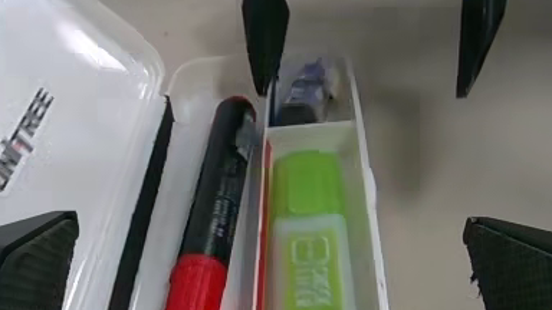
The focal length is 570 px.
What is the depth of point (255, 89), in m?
0.28
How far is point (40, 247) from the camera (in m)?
0.09
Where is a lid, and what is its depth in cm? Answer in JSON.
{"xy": [16, 108], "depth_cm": 19.1}
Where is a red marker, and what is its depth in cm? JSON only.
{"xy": [199, 273], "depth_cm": 19.5}
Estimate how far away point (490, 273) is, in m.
0.09
